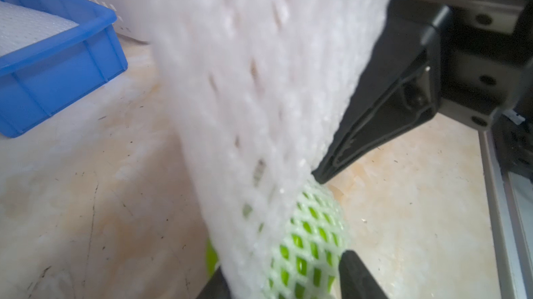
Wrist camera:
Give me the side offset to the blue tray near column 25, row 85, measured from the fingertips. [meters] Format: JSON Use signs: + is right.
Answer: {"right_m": -0.216}
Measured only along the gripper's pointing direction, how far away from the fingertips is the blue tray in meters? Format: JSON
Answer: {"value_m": 0.120}
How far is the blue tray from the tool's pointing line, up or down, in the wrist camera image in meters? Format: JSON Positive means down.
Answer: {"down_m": -0.039}
